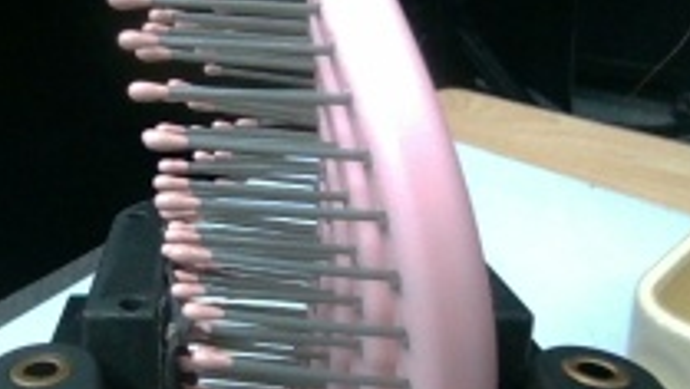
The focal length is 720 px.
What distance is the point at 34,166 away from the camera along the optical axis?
3.597 feet

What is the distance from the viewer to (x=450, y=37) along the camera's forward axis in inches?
61.17

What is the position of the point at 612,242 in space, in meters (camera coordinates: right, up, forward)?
(0.143, -0.027, 0.428)

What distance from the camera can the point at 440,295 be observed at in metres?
0.069

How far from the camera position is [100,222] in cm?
122.3

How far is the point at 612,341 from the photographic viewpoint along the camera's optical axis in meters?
0.369

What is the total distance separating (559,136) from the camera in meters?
0.565

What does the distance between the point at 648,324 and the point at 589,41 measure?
60.85 inches

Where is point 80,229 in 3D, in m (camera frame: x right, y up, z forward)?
(-0.461, -0.060, 1.197)

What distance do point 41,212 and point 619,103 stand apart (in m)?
1.245

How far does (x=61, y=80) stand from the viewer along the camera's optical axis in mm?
1083

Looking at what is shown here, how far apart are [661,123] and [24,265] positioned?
1311mm

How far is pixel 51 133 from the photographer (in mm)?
1100

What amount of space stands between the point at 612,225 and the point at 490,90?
1203mm

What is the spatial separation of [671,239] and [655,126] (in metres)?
1.306

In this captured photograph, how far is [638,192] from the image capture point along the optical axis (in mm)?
492

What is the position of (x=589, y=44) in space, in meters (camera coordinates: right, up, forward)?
(0.508, 0.319, 1.676)
